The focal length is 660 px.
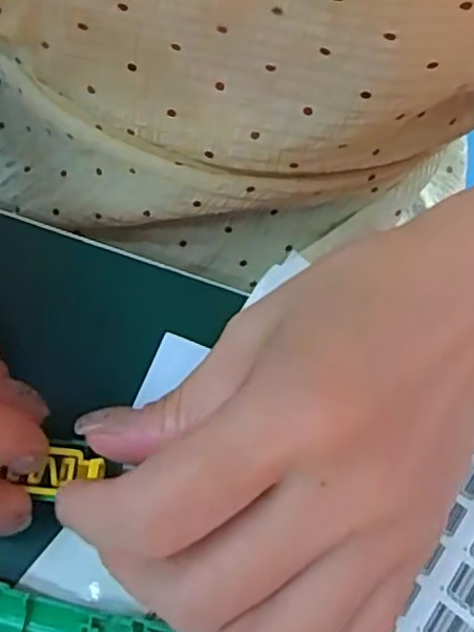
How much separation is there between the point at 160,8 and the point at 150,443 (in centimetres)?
12.4

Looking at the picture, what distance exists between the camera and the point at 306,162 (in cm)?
24.1

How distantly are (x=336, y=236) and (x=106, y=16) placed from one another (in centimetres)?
14.8

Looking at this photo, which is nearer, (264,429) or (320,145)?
(264,429)

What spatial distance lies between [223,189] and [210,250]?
47mm

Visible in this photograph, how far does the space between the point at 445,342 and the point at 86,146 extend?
174 mm

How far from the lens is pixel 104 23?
20.0 centimetres

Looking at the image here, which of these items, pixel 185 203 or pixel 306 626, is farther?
pixel 185 203

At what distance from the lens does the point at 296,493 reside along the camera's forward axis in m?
0.140

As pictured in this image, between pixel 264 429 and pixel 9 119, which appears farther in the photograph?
pixel 9 119

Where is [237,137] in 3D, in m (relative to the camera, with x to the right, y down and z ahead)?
(0.000, -0.065, 0.233)

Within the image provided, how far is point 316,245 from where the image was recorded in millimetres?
305

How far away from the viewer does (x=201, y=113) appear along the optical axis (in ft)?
0.749

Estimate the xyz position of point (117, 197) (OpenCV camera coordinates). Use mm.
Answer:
(-51, -50, 272)

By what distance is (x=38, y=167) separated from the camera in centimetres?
29.2

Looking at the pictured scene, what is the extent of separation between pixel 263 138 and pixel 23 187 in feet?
0.412

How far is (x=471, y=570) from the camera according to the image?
0.196m

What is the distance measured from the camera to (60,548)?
0.189 meters

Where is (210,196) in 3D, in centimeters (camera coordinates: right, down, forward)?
(-1.1, -4.9, 26.4)

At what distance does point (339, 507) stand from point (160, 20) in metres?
0.146

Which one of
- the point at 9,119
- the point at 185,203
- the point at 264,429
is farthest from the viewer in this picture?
the point at 9,119

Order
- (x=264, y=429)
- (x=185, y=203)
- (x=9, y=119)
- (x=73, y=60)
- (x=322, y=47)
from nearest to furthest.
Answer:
(x=264, y=429), (x=322, y=47), (x=73, y=60), (x=185, y=203), (x=9, y=119)

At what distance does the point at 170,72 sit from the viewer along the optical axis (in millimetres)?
217
